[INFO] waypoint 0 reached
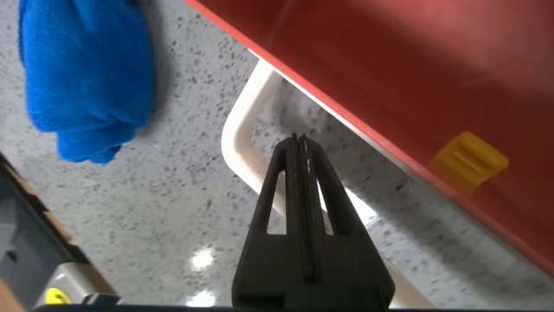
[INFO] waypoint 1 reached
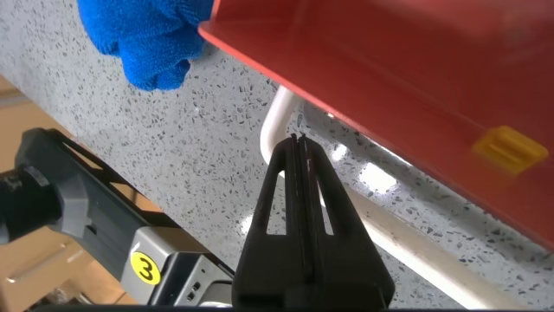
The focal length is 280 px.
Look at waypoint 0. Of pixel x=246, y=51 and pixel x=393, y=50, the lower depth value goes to pixel x=393, y=50.
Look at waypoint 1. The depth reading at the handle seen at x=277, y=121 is 0.13 metres.
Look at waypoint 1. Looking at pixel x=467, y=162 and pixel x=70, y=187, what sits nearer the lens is pixel x=467, y=162.
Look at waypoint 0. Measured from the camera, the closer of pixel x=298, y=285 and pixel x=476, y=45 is pixel x=298, y=285.
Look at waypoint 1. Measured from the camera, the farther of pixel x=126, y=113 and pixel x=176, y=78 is pixel x=126, y=113.
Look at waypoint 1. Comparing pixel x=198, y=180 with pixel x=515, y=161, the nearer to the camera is pixel x=515, y=161.
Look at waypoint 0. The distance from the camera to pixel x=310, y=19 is 0.13 metres.
